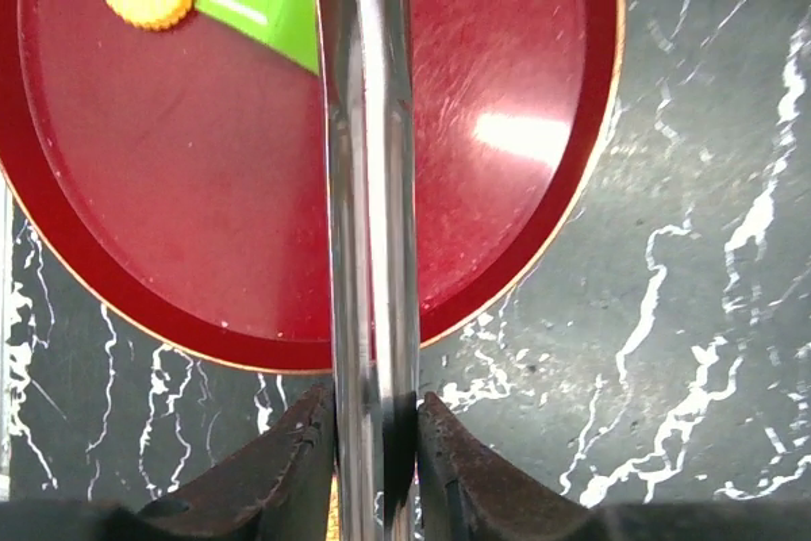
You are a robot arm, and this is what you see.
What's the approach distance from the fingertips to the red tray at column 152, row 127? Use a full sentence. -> Along the tool axis, the red tray at column 152, row 127 sits beyond the tool tip by 19.0 cm.
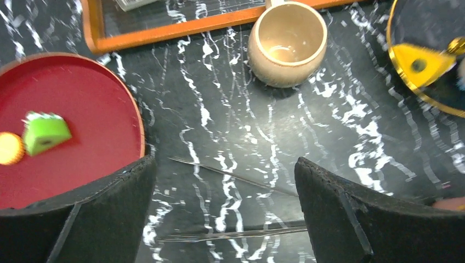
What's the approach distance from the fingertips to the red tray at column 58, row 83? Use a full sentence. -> Along the tool axis, the red tray at column 58, row 83 sits beyond the tool tip by 22.7 cm.
